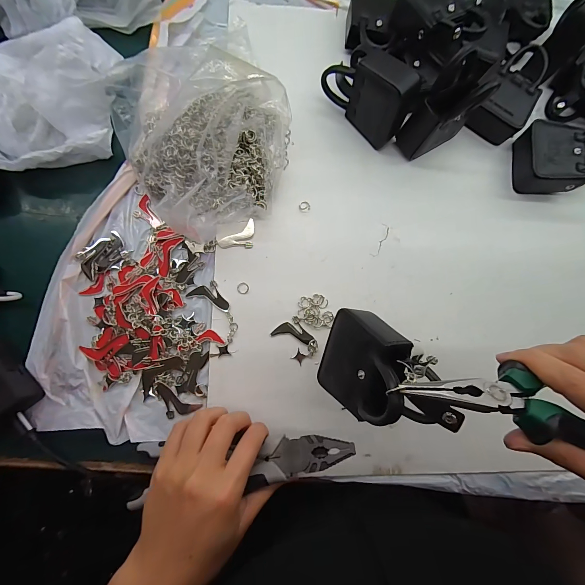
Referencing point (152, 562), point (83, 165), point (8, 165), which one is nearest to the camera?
point (152, 562)

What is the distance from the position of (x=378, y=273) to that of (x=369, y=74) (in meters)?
0.202

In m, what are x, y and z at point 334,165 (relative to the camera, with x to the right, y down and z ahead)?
(0.050, -0.152, 0.339)

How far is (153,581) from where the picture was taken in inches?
7.87

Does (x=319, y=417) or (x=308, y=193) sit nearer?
(x=319, y=417)

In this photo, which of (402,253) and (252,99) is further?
(402,253)

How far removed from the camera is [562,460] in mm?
165

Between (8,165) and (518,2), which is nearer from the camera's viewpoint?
(8,165)

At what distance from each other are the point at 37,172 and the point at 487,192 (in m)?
0.528

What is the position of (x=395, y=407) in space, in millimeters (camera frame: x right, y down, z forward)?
(63, 70, 174)

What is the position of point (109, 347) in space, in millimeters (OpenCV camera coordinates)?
(-183, 55, 285)

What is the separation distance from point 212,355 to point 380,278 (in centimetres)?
20.2

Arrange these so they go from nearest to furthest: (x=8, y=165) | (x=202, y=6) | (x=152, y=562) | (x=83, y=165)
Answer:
1. (x=152, y=562)
2. (x=8, y=165)
3. (x=83, y=165)
4. (x=202, y=6)

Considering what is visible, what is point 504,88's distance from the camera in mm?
333

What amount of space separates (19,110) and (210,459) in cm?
37.1

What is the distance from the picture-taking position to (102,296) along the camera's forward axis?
296mm

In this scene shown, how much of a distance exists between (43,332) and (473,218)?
1.619ft

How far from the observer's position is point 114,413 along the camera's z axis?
277mm

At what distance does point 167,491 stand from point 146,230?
0.248 meters

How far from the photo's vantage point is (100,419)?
0.265 metres

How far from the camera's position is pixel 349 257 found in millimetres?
326

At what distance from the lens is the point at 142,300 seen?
29.4cm

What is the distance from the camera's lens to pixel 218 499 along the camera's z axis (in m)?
0.203
